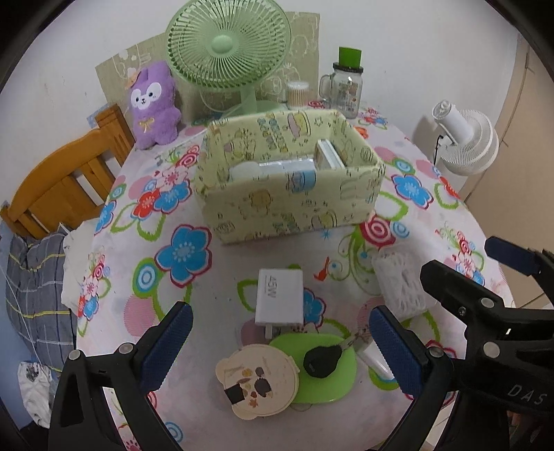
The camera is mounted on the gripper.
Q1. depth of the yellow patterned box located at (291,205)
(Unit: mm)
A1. 213 millimetres

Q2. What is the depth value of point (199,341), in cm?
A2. 20.2 centimetres

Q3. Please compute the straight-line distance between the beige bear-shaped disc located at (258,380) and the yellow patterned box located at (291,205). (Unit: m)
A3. 0.174 metres

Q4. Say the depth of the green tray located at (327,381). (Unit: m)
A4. 0.168 metres

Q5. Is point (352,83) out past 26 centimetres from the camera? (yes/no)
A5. yes

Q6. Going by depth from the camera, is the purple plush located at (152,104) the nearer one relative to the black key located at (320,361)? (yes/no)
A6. no

